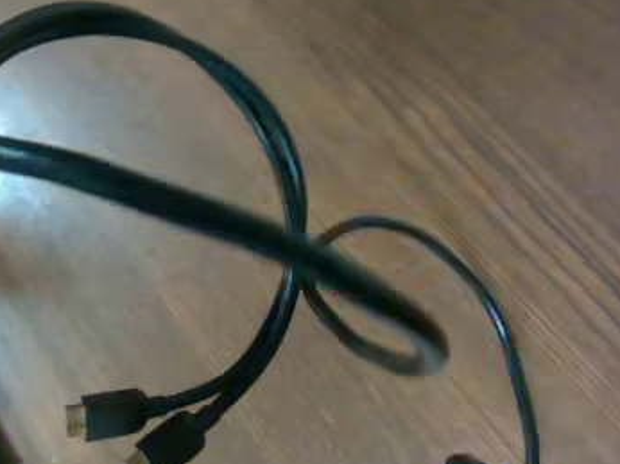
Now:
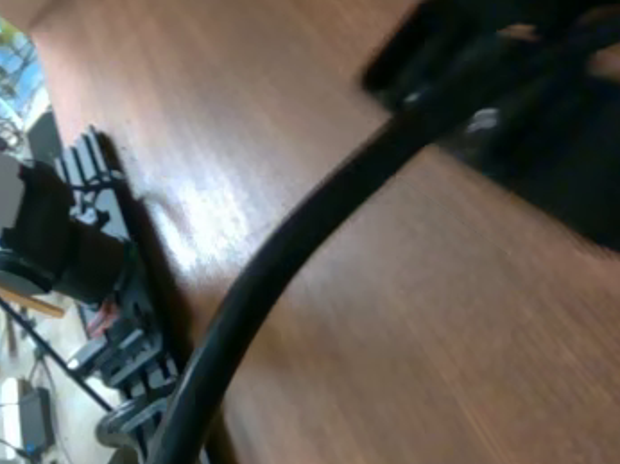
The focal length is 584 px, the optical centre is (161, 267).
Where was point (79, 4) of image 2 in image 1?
out of view
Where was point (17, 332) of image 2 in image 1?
out of view
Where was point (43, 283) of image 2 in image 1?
out of view
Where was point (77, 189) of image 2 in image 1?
out of view
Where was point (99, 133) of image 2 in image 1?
out of view
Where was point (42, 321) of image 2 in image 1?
out of view
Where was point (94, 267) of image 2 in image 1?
out of view
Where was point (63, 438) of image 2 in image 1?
out of view
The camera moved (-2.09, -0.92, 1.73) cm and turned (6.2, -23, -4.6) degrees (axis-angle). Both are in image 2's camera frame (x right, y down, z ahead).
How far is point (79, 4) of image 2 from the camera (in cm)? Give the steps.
In image 1: out of view, so can't triangulate
Depth ≈ 80.8 cm
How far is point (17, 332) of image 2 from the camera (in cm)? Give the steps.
In image 1: out of view, so can't triangulate
Depth ≈ 225.2 cm
